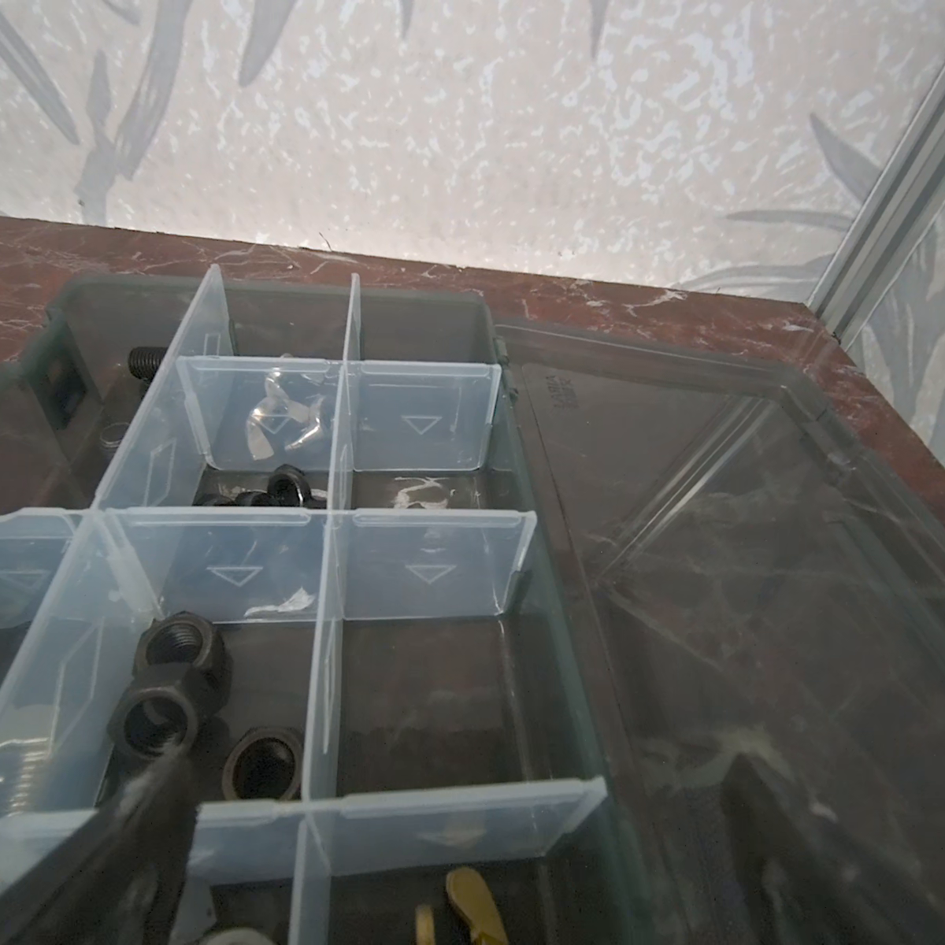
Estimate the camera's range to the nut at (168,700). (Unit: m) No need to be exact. 0.15 m
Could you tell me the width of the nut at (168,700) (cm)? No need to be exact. 2 cm
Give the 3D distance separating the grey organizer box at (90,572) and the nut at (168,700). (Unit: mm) 38 mm
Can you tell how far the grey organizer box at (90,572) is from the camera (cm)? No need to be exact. 14 cm
